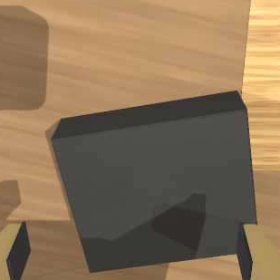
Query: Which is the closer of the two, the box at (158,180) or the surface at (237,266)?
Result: The box at (158,180).
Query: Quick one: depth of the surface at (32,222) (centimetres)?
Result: ~23.8 cm.
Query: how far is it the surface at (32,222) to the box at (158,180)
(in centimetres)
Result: ~8.3 cm.
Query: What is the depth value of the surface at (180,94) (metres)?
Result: ~0.205 m.
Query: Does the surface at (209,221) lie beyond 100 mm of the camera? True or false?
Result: True.
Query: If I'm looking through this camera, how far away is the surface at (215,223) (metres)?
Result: ~0.204 m.
